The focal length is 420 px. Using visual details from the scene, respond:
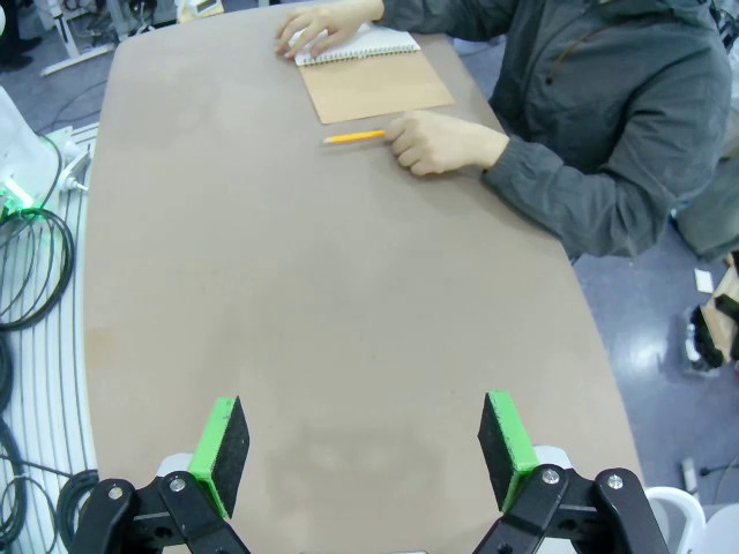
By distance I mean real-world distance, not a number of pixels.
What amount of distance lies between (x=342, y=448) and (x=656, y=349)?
161.7cm

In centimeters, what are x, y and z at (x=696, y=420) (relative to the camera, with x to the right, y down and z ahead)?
(141.0, 56.7, 134.7)

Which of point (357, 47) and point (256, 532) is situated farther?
point (357, 47)

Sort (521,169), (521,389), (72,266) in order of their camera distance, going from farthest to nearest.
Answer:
1. (72,266)
2. (521,169)
3. (521,389)

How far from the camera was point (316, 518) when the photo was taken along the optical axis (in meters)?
0.361

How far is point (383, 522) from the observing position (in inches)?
14.37

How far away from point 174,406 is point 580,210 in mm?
511

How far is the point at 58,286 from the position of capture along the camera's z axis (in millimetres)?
549

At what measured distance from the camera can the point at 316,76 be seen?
573mm

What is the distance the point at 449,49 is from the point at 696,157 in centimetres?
44.6

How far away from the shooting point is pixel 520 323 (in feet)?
1.500

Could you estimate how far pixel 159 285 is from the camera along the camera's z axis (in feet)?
1.416

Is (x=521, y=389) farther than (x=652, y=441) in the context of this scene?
No

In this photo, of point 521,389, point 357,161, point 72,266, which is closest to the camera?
point 521,389

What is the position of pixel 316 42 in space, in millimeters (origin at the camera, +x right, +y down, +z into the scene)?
(-81, -384, 572)

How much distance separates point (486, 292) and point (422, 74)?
0.369 meters

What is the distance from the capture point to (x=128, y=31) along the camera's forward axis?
1.688m

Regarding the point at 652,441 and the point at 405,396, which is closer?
the point at 405,396

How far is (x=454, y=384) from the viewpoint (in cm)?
42.4

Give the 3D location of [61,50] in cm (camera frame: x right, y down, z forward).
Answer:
(-199.1, -154.8, 185.4)

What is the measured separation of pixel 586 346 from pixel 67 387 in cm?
72.0

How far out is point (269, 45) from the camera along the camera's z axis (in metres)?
0.600

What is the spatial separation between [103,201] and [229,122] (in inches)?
7.96
